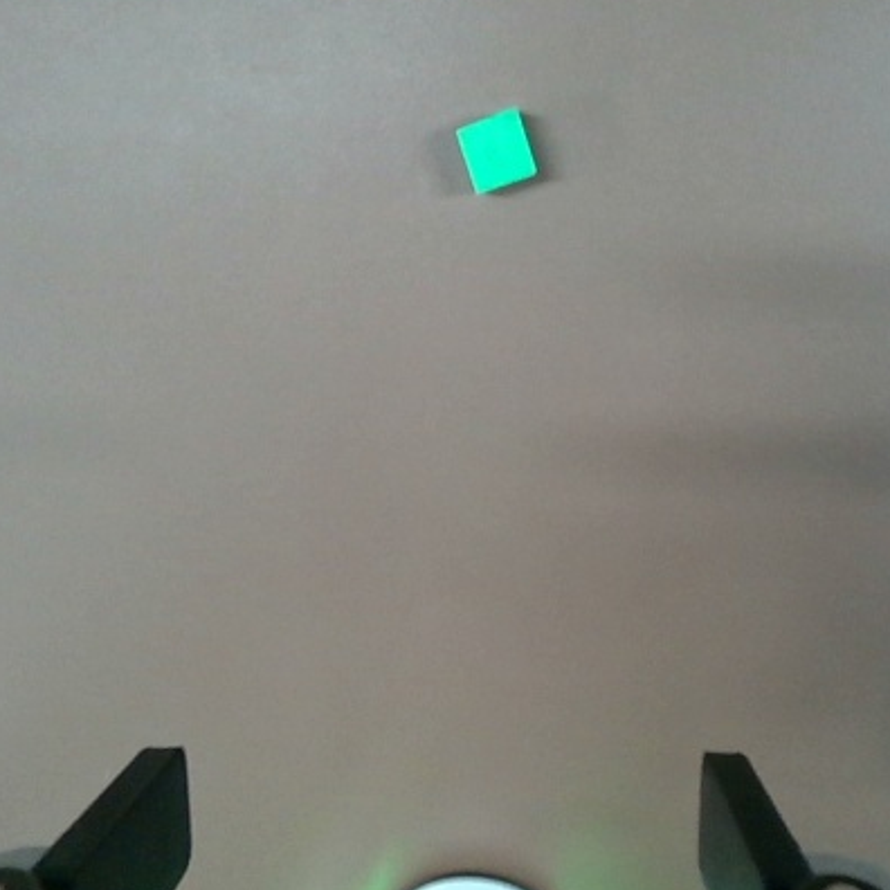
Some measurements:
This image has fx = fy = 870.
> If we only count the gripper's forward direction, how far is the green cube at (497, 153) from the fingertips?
Around 330 millimetres
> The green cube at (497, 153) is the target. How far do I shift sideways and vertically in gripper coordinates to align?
Right 8 millimetres and up 212 millimetres
